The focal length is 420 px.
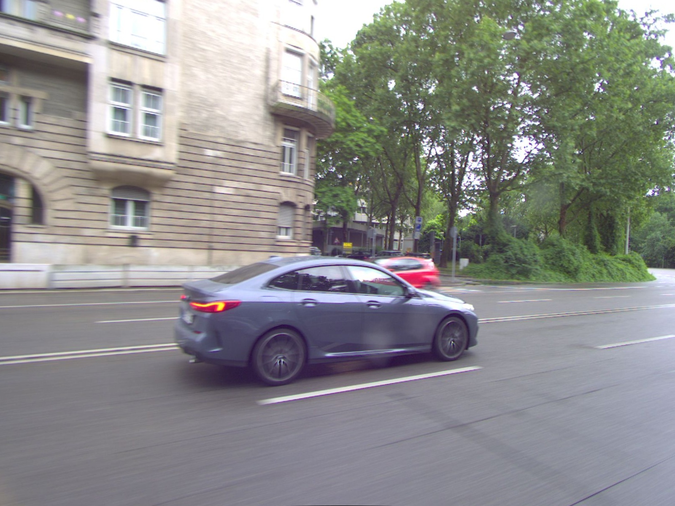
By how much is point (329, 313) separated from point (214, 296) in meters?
1.36

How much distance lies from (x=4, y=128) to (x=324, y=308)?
15.9m

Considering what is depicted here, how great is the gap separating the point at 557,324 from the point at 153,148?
15080 millimetres

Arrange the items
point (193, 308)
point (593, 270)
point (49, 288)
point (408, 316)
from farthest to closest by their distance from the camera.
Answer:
point (593, 270)
point (49, 288)
point (408, 316)
point (193, 308)

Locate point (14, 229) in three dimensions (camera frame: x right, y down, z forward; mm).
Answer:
(-11663, -830, 15240)

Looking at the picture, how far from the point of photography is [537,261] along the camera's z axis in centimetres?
3161

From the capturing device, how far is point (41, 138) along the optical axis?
1536 centimetres

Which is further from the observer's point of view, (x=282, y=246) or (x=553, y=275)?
(x=553, y=275)

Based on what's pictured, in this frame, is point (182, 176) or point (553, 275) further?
point (553, 275)

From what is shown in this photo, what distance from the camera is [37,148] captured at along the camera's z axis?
15.3 metres

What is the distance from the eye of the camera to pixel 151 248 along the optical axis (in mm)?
17342

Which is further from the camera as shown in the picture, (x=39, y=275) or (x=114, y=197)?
(x=114, y=197)

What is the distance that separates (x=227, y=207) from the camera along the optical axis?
18.8 meters

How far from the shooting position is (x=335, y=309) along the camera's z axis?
16.6 ft

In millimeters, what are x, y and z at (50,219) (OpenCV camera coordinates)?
(-10624, -1191, 15590)

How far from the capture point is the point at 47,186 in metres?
15.5

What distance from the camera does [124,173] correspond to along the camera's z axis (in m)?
16.5

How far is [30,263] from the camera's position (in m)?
13.2

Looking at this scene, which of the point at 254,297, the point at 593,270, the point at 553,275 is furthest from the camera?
the point at 593,270

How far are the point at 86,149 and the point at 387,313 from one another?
15.2 meters

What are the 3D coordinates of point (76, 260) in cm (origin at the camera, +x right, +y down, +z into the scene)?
(-995, 27, 1601)

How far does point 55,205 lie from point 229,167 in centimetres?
672

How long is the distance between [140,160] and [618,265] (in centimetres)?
3834
